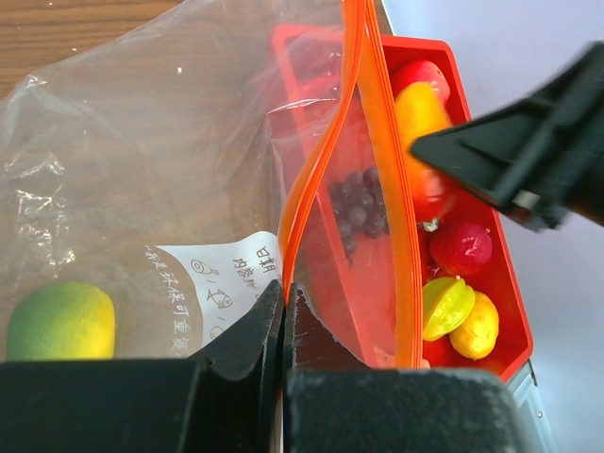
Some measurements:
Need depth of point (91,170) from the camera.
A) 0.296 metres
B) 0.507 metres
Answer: A)
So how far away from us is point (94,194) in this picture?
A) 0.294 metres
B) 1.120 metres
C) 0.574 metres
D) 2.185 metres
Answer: A)
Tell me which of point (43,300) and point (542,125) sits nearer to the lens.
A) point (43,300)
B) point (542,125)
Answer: B)
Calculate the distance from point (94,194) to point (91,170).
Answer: 0.020 metres.
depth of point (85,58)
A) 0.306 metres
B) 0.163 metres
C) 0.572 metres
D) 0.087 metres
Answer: A)
